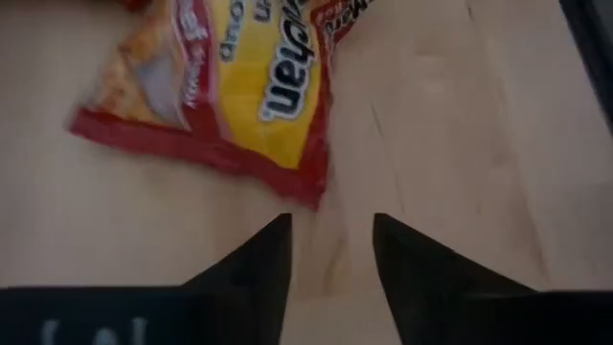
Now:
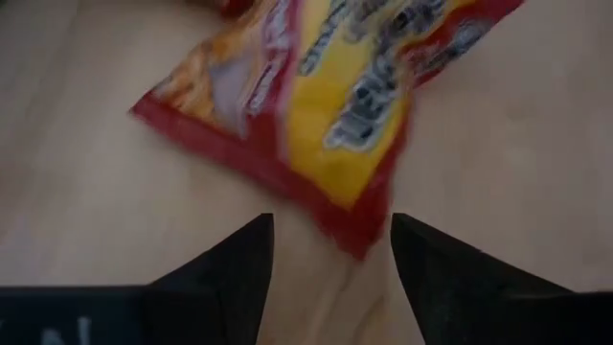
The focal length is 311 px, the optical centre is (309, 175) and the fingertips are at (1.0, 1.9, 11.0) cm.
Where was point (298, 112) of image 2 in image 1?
[229, 96]
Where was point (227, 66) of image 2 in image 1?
[151, 64]
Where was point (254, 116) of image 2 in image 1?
[193, 107]
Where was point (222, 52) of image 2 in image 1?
[142, 50]
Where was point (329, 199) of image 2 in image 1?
[276, 166]
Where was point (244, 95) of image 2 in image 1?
[177, 89]
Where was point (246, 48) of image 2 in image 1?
[164, 44]
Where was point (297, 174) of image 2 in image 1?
[244, 150]
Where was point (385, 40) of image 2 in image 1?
[294, 8]
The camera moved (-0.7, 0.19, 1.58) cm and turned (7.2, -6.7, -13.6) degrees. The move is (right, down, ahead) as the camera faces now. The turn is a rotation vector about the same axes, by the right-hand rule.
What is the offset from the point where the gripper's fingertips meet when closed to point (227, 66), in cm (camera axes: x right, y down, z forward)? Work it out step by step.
In image 1: (151, 64)
Lens distortion: small
With the camera's turn undone = (151, 64) rotated by (-7.2, 6.7, 13.6) degrees = (222, 83)
Disparity in y = 83 - 66 = 17 px
Pixels from centre = 83 - 175 = -92 px
Depth = (focal length × move down - pixels from centre × move ahead) / disparity = (311 × 0.19 - (-92) × 1.58) / 17 = (59.09 - (-145.36)) / 17 = 204.45 / 17 = 12.0 cm
Right of the camera = (x - centre x) × depth / focal length = (227 - 309) × 12.0 / 311 = -3.2 cm
Down from the camera = (y - centre y) × depth / focal length = (66 - 175) × 12.0 / 311 = -4.2 cm
From the fingertips = (right, down, depth) - fingertips = (-3.2, -4.2, 12.0) - (1.0, 1.9, 11.0) = (-4.2, -6.1, 1.0) cm
Between the fingers? no
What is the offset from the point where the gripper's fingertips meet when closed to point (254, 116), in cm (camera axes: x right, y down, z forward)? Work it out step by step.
In image 1: (193, 107)
Lens distortion: small
With the camera's turn undone = (193, 107) rotated by (-7.2, 6.7, 13.6) degrees = (248, 129)
Disparity in y = 129 - 116 = 13 px
Pixels from centre = 129 - 175 = -46 px
Depth = (focal length × move down - pixels from centre × move ahead) / disparity = (311 × 0.19 - (-46) × 1.58) / 13 = (59.09 - (-72.68)) / 13 = 131.77 / 13 = 10.1 cm
Right of the camera = (x - centre x) × depth / focal length = (254 - 309) × 10.1 / 311 = -1.8 cm
Down from the camera = (y - centre y) × depth / focal length = (116 - 175) × 10.1 / 311 = -1.9 cm
From the fingertips = (right, down, depth) - fingertips = (-1.8, -1.9, 10.1) - (1.0, 1.9, 11.0) = (-2.8, -3.8, -0.9) cm
Between the fingers? no
